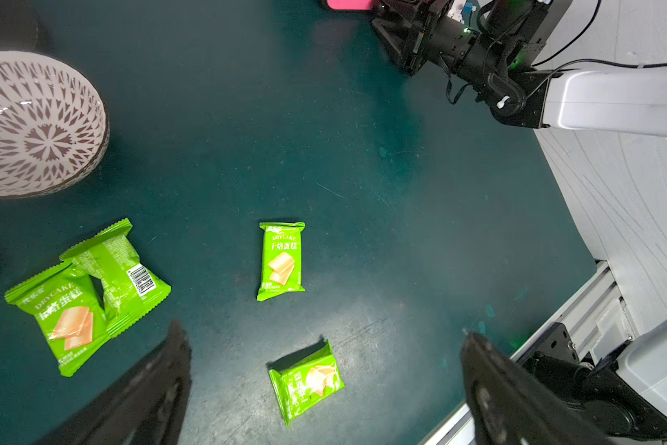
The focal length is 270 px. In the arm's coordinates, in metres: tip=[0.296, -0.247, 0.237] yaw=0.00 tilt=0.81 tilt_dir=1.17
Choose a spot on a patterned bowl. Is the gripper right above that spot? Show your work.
Patterned bowl: pixel (23, 112)
Spot straight below the gripper: (248, 296)
Gap right in the image ≈ -0.209 m
Gap up in the image ≈ 0.153 m
Image right, in the arm's axes = (cos(yaw), sin(yaw)) = (cos(0.00), sin(0.00)) = (1.000, 0.000)
Image up, in the arm's axes = (-sin(yaw), cos(yaw)) = (0.000, 1.000)
Move = gap right × image right + gap up × image up = -0.209 × (1.000, 0.000) + 0.153 × (0.000, 1.000) = (-0.209, 0.153) m
New position = tip + move = (0.296, -0.247) + (-0.209, 0.153) = (0.087, -0.094) m
Length of the move = √((-0.209)² + 0.153²) = 0.259 m
Lined up (within 0.02 m)? 0.259 ≥ 0.02, so no
